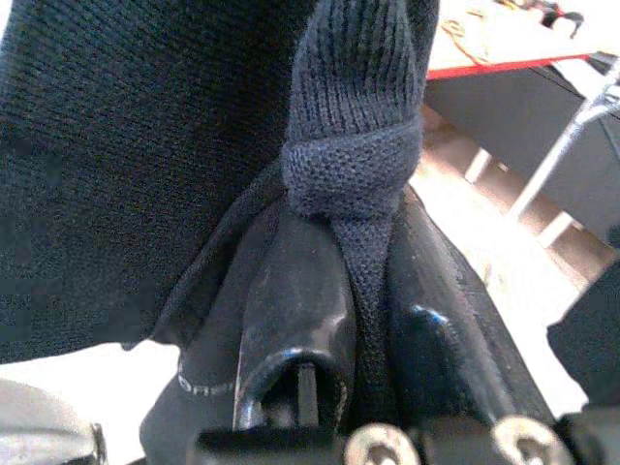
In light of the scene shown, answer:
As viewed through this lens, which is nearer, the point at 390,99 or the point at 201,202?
the point at 390,99

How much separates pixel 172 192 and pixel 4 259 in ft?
0.131

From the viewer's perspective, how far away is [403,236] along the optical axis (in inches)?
2.56

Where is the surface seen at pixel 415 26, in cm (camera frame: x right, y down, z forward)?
(1.7, -3.3, 6.5)

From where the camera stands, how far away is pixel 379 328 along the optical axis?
61 millimetres

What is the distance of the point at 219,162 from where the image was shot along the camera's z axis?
3.60 inches

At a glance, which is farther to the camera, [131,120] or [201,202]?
[201,202]

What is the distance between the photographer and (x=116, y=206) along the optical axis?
8.4 centimetres

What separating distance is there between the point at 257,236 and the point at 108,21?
4.7 cm

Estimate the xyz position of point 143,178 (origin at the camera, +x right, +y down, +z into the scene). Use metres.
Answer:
(-0.035, -0.010, 0.081)

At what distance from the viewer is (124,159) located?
0.251ft

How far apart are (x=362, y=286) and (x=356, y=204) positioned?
13mm

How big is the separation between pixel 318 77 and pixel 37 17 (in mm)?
45

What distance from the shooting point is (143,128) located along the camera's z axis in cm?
7.4

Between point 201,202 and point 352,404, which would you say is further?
point 201,202

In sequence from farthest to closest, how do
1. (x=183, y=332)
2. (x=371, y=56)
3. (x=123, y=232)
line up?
(x=183, y=332), (x=123, y=232), (x=371, y=56)

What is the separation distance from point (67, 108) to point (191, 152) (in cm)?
2.5

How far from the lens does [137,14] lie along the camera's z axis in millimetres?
62

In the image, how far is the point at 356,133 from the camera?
6.2 centimetres

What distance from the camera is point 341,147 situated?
0.061 metres

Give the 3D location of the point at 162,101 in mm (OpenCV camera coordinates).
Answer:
(-27, -23, 71)

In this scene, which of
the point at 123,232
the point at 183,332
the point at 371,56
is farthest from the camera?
the point at 183,332
